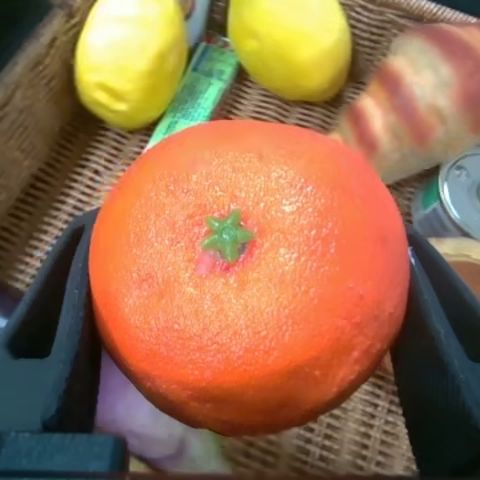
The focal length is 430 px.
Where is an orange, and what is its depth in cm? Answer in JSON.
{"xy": [251, 258], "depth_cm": 8.4}
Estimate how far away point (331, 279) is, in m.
0.082
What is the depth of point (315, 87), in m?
0.261
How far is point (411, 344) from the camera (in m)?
0.096
